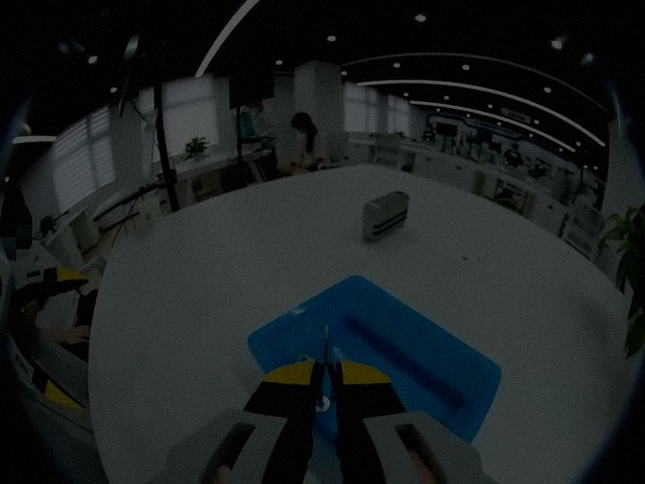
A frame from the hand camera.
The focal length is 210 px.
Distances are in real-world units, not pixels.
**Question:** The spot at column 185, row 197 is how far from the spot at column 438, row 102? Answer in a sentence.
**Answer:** The straight-line distance between the spot at column 438, row 102 and the spot at column 185, row 197 is 6.38 m.

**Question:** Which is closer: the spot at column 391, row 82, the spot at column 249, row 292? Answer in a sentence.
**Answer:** Of the two, the spot at column 391, row 82 and the spot at column 249, row 292, the one nearest the camera is the spot at column 249, row 292.

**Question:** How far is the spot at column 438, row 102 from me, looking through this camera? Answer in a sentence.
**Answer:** The spot at column 438, row 102 lies at roughly 4.12 m from the camera.

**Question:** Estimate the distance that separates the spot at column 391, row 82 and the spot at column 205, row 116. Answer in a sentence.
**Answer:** Measured point to point, the spot at column 391, row 82 and the spot at column 205, row 116 are 4.30 m apart.

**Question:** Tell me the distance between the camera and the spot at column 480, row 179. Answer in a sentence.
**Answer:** Measured from the camera, the spot at column 480, row 179 is 2.05 m away.

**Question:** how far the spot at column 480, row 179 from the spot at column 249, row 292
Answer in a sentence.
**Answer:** Measured point to point, the spot at column 480, row 179 and the spot at column 249, row 292 are 2.93 m apart.

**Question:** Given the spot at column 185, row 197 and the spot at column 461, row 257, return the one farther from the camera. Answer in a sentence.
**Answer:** Ranking the spot at column 185, row 197 and the spot at column 461, row 257 by depth, the farther comes out as the spot at column 185, row 197.

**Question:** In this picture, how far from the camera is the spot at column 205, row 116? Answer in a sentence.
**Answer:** The camera is separated from the spot at column 205, row 116 by 2.96 m.

